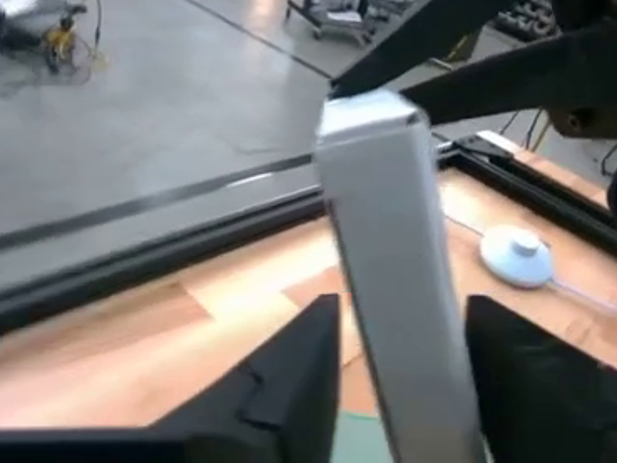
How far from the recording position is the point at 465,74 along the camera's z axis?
0.11 meters

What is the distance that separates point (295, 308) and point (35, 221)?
1.54 meters

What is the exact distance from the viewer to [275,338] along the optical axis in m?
0.08

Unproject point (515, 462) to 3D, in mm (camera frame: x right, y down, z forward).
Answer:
(31, 35, 79)

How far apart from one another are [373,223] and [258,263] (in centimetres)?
33.8

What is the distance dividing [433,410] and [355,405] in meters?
0.25

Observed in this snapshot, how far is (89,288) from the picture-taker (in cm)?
33.3

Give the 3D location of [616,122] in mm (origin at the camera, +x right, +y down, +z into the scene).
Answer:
(74, -26, 122)

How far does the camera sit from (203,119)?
2.46m

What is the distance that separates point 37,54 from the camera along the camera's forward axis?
2608 mm

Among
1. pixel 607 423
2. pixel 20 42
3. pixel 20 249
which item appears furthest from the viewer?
pixel 20 42

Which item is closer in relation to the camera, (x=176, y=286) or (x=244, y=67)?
(x=176, y=286)

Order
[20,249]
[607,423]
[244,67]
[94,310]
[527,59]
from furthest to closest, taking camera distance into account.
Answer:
[244,67]
[20,249]
[94,310]
[527,59]
[607,423]

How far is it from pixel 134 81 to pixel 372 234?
9.079 feet

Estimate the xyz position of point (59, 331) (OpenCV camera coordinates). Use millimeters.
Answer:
(-138, 56, 315)

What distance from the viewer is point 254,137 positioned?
2.43 metres

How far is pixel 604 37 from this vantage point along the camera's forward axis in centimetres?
10.6

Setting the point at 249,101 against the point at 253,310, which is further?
the point at 249,101

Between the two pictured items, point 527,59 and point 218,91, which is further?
point 218,91

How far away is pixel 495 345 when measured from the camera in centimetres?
8.6

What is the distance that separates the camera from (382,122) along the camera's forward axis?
68 millimetres

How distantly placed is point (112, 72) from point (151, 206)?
3.681 ft

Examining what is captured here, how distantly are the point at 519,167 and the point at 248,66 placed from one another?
2.71 m
